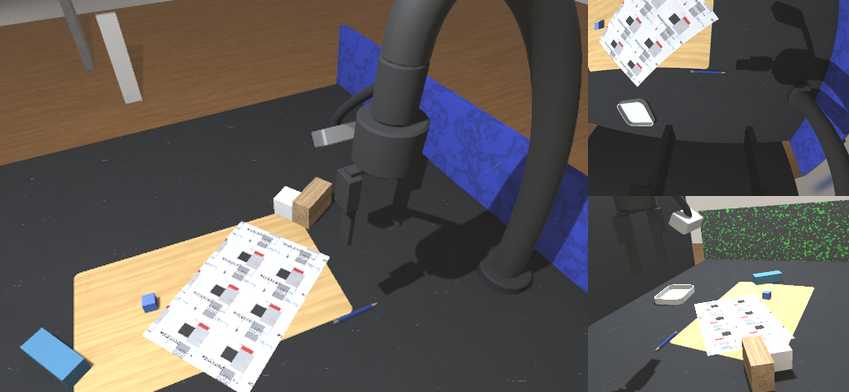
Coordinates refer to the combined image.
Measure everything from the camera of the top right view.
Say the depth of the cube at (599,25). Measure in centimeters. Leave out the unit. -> 16.9
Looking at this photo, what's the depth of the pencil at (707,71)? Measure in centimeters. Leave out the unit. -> 29.0
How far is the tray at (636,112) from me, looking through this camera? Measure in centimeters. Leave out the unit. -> 36.4
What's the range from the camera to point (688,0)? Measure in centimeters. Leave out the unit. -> 19.6
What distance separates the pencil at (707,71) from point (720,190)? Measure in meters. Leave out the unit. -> 0.428
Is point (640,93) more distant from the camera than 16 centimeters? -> Yes.
